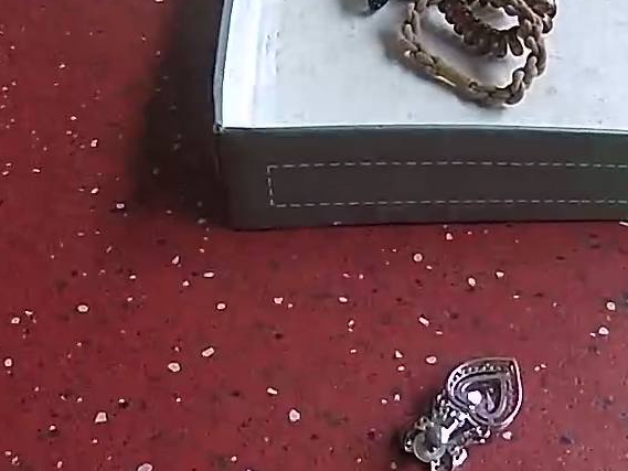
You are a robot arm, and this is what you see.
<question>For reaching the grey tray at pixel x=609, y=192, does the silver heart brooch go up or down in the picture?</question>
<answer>up</answer>
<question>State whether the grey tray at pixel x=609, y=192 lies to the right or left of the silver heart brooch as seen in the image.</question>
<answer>right</answer>
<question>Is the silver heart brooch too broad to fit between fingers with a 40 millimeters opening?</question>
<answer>no</answer>
